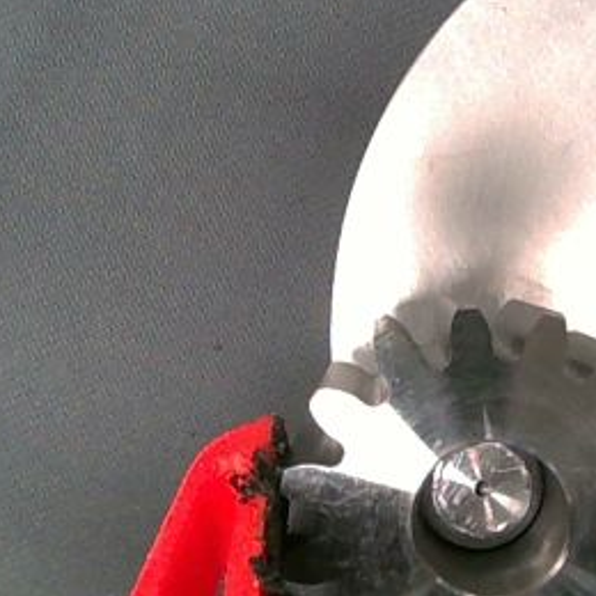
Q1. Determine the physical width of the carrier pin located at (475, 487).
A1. 1.1 centimeters.

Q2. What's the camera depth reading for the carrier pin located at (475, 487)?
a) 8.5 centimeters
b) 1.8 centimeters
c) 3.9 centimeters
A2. a)

